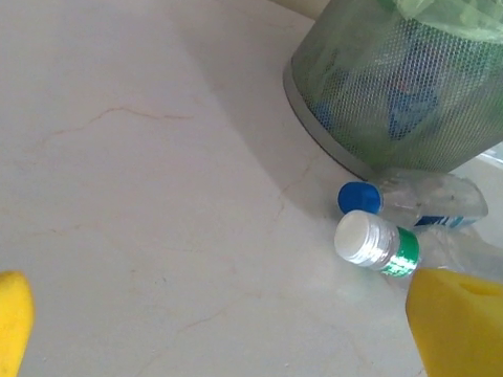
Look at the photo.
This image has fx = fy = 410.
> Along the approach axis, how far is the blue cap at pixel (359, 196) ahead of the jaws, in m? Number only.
0.212
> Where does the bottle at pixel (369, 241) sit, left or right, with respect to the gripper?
right
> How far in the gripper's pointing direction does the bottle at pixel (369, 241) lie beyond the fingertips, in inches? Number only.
6.6
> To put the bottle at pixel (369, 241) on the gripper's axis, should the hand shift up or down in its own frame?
down
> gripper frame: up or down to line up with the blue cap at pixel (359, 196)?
down
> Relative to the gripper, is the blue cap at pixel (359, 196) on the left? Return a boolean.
False
